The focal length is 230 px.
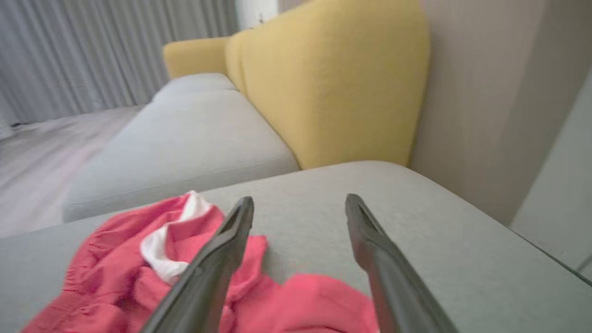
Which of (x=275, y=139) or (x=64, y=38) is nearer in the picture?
(x=275, y=139)

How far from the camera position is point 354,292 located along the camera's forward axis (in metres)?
0.191

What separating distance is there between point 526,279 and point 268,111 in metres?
0.841

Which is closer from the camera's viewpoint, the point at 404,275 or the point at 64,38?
the point at 404,275

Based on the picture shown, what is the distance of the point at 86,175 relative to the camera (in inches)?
21.13

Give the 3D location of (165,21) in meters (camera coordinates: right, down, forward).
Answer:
(-1.599, -2.004, 2.727)

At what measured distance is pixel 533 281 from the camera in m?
0.222

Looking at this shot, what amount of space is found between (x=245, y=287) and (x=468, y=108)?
57.8 centimetres

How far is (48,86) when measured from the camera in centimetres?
258.3

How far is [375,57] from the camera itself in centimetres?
47.5

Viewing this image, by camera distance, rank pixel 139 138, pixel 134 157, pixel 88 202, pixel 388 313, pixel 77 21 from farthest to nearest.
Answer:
pixel 77 21, pixel 139 138, pixel 134 157, pixel 88 202, pixel 388 313

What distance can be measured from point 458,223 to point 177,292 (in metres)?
0.344

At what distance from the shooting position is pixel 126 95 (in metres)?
2.923

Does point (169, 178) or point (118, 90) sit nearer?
point (169, 178)

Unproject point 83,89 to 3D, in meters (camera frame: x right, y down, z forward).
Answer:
(-2.638, -1.185, 2.729)

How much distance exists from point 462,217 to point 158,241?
14.71 inches

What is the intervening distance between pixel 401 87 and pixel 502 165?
269 millimetres

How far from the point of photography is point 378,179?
405mm

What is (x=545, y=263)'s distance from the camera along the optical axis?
9.52 inches

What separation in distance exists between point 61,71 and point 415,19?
383.1cm

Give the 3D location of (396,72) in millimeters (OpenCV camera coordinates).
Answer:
(223, -251, 506)

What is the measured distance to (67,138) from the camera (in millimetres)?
1990

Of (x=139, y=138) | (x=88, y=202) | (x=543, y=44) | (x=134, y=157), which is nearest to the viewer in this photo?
(x=543, y=44)
